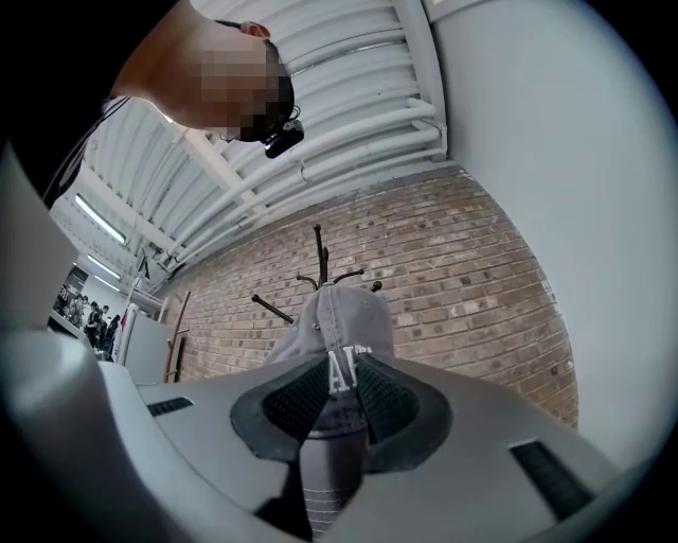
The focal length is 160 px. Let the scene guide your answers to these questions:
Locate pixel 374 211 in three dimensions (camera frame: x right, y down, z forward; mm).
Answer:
(213, -412, 1005)

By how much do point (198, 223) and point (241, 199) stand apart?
543mm

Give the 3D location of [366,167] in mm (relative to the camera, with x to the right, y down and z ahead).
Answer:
(176, -792, 1048)

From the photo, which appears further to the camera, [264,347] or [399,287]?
[264,347]

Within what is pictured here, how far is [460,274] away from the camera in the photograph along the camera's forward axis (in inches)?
24.27

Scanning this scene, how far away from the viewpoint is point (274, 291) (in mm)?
970

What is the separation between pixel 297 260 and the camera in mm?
1034

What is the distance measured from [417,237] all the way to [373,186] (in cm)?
64.6

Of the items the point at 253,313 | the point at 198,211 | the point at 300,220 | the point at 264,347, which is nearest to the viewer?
the point at 264,347

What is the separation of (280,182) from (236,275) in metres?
0.855

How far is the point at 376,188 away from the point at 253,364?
1449mm

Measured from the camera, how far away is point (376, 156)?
40.19 inches

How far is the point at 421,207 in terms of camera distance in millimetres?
883

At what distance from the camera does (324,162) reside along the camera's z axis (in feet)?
3.253

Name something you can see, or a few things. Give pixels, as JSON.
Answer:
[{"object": "cap", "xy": [340, 313]}]

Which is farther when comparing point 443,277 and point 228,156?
point 228,156

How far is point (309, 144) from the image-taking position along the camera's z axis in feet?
2.886

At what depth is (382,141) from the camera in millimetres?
866
